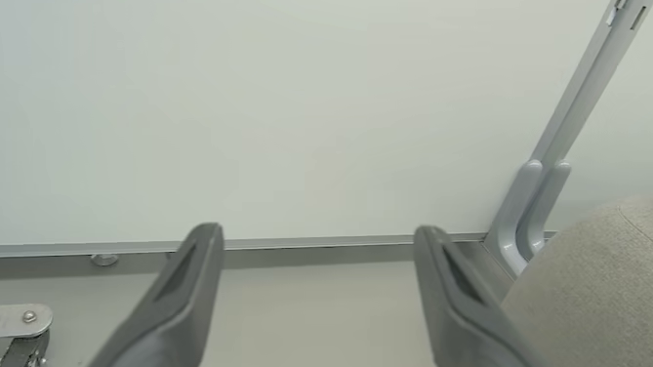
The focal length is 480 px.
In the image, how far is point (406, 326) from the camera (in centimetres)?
74.5

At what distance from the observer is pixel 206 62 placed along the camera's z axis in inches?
21.64

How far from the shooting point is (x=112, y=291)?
67.5 cm

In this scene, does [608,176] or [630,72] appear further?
[608,176]

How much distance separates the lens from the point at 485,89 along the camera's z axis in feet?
2.298

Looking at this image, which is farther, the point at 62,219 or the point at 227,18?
the point at 62,219

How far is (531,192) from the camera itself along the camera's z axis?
831 millimetres

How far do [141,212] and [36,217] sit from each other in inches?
5.06

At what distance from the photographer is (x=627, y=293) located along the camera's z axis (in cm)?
46.6

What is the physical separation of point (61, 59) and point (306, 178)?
0.342 meters

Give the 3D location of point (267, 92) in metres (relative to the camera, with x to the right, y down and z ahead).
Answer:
(-0.070, -0.114, 0.595)

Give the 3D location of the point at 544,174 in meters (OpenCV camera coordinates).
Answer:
(0.382, -0.017, 0.839)

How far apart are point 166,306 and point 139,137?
54.0cm

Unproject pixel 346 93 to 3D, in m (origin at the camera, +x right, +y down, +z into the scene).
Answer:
(0.030, -0.119, 0.631)

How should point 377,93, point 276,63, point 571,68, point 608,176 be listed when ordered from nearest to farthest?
1. point 276,63
2. point 377,93
3. point 571,68
4. point 608,176

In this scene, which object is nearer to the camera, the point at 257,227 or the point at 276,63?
the point at 276,63

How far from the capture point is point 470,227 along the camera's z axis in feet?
2.832

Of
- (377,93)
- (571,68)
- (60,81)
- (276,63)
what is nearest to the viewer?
(60,81)

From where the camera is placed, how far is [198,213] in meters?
0.660

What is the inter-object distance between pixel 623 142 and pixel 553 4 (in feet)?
1.129

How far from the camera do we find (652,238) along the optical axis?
0.479 m

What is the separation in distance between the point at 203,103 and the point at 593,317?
494 mm

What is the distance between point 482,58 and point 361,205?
272 millimetres
